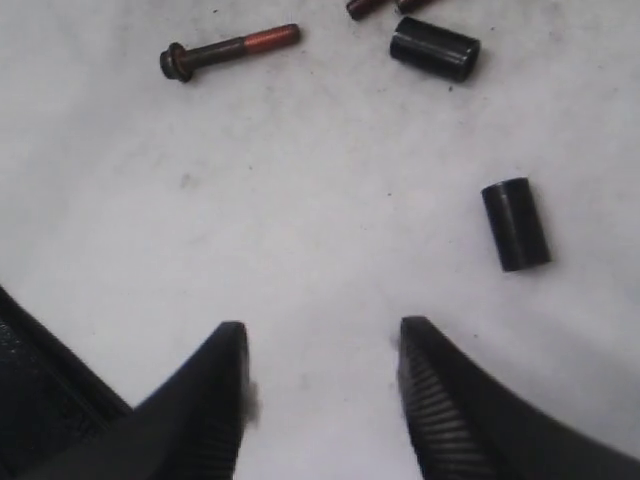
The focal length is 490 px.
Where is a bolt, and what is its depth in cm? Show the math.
Position in the image: (231, 51)
Edges: (160, 65), (295, 43)
Size in the image = √((295 - 160)² + (65 - 43)²) = 137 px
True size ≈ 7.2 cm
Distance = focal length · true size / size in the image = 490 · 7.2 / 137 = 25.8 cm
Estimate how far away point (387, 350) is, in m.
0.217
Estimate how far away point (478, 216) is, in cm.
20.7
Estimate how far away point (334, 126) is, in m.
0.234
